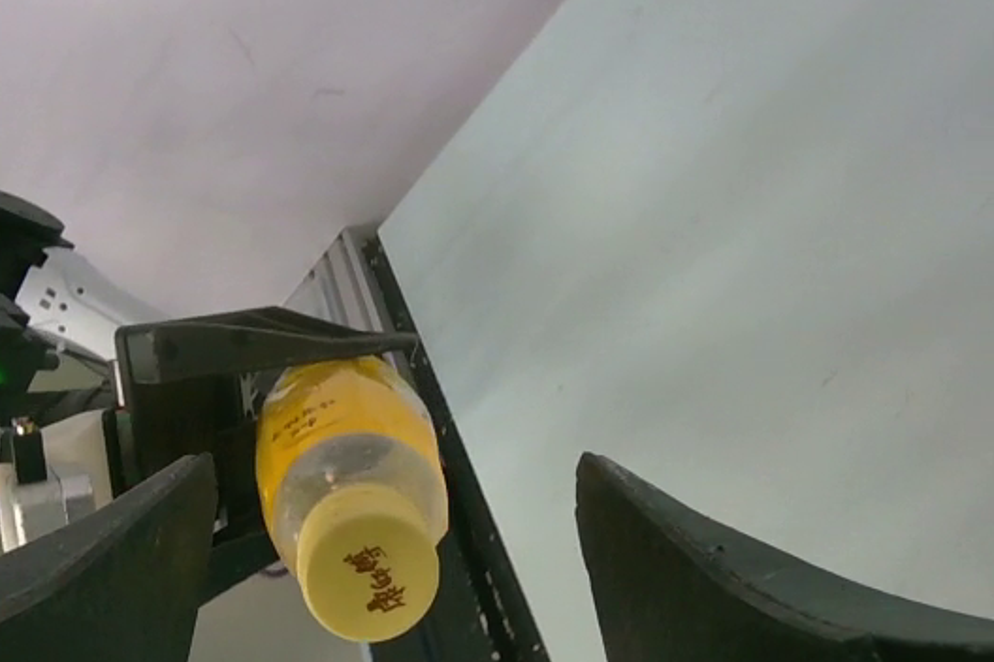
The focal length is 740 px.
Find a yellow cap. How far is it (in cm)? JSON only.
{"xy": [366, 550], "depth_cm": 16.1}
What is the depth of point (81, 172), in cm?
75.8
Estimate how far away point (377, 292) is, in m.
0.786
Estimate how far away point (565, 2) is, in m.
0.700
